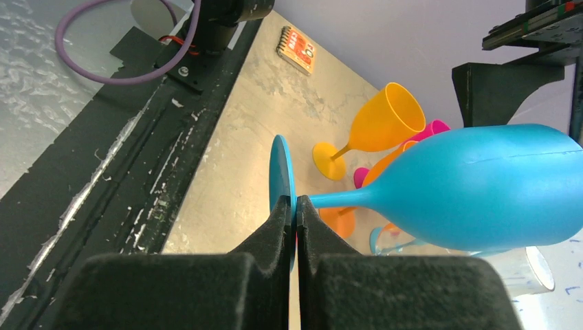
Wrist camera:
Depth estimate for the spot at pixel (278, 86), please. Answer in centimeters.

53.5

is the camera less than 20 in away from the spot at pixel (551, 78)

Yep

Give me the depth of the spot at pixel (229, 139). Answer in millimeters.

420

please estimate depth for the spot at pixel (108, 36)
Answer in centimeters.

36.8

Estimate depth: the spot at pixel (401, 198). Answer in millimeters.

164

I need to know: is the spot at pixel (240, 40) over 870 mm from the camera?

Nope

